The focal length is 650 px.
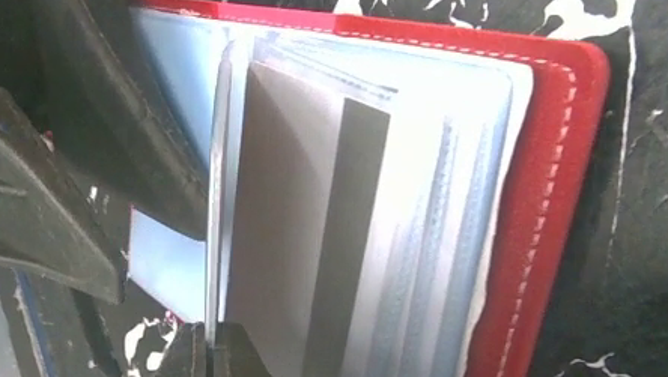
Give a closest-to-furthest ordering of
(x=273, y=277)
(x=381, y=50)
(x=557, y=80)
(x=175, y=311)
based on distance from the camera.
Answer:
(x=557, y=80) → (x=381, y=50) → (x=273, y=277) → (x=175, y=311)

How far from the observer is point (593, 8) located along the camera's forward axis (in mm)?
113

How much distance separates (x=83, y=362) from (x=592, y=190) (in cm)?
27.2

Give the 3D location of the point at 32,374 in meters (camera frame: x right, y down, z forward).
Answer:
(-0.183, 0.113, 0.365)

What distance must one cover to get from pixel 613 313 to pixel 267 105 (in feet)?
0.27

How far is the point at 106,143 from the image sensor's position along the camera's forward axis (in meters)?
0.19

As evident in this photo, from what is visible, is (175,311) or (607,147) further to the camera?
(175,311)

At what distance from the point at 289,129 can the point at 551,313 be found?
0.07m

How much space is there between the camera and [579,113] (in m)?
0.11

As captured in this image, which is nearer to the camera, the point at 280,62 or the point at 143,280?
the point at 280,62

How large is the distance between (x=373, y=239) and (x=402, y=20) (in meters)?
0.04

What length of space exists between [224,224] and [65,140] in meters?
0.07

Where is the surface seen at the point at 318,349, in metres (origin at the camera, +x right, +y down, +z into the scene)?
(-0.004, 0.037, 0.148)

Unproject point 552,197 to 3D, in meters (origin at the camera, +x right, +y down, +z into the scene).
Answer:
(0.035, 0.002, 0.113)

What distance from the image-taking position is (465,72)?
11.8cm

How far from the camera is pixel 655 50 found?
0.11m

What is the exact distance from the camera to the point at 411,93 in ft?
0.41

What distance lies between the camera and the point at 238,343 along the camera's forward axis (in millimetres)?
121

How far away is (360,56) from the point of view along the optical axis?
0.14 metres

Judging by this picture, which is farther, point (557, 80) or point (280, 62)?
point (280, 62)

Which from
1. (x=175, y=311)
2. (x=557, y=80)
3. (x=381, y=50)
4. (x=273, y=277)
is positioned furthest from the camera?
(x=175, y=311)

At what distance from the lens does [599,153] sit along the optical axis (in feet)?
0.37

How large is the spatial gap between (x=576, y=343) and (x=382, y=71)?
6.0cm
